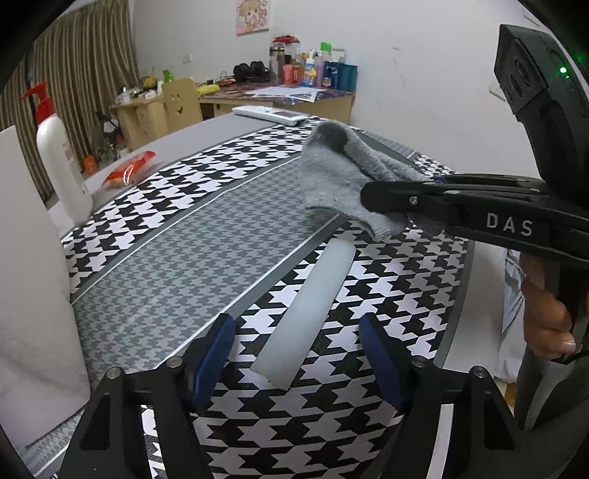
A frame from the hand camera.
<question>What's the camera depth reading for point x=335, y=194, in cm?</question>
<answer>14.3 cm</answer>
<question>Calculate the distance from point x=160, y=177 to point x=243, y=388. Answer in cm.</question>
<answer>26.7 cm</answer>
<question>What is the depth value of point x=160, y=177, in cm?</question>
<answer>24.4 cm</answer>
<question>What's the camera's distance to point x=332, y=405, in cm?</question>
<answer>10.2 cm</answer>
